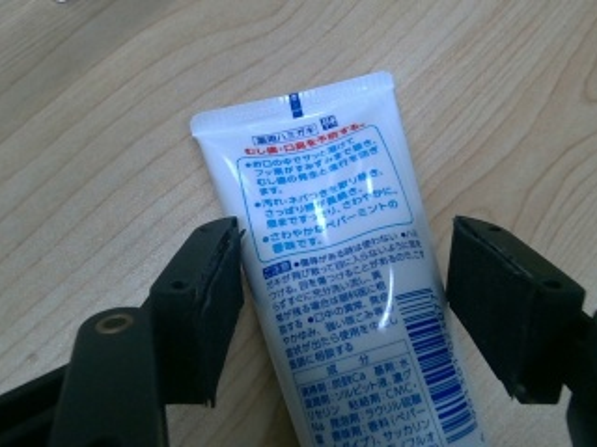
Locate the white tube and estimate the distance from the camera (millimeters).
=> (340, 270), 107 millimeters
Kindly provide the distance between the surface at (555, 131) and the surface at (340, 136). Give it in millimeters.
=> About 73 millimeters.
